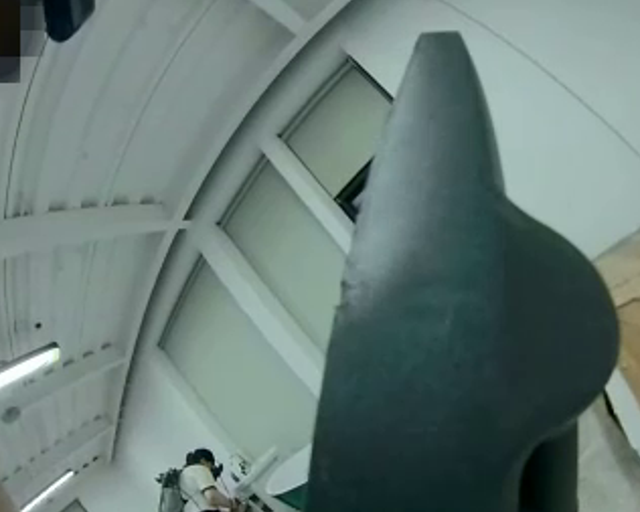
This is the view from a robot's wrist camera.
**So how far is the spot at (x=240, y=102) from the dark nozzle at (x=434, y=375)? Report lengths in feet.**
They're about 8.1 feet apart.

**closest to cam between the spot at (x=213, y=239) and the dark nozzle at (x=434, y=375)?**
It's the dark nozzle at (x=434, y=375).

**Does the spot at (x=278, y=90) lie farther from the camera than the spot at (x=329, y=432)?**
yes

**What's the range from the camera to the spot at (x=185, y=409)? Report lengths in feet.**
Estimated at 10.7 feet.

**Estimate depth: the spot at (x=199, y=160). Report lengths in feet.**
It's roughly 7.9 feet from the lens.

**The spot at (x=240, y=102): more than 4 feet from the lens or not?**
yes

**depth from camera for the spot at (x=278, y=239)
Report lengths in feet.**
I'd estimate 8.2 feet.

